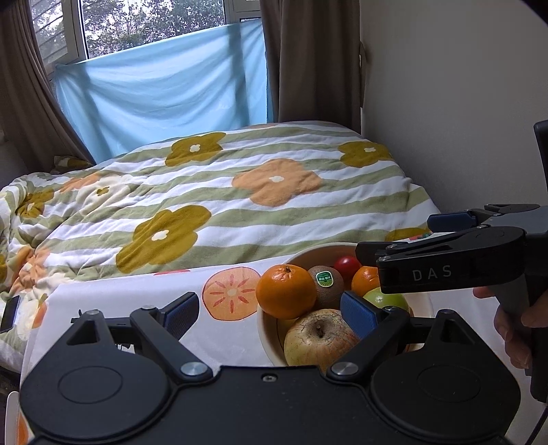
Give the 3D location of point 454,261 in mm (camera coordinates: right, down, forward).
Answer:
(90, 12, 100)

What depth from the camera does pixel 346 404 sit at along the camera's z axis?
0.159 feet

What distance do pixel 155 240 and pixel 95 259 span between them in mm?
218

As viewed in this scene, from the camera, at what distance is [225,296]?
317 millimetres

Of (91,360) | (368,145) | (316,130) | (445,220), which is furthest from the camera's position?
(316,130)

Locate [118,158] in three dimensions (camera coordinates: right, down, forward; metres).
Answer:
(-0.754, -0.393, 1.069)

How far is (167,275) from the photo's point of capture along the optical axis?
353 millimetres

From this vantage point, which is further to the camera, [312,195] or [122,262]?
[312,195]

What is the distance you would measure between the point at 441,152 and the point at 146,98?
4.940ft

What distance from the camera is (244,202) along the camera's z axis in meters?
0.748

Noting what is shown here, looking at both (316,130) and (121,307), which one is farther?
(316,130)

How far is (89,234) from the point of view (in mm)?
723

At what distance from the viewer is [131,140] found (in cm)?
132.3

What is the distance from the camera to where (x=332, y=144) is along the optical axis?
1.009 metres

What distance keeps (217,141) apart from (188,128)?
0.461 meters

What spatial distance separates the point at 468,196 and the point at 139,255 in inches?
41.81

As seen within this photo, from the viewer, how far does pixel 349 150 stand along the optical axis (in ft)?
3.136
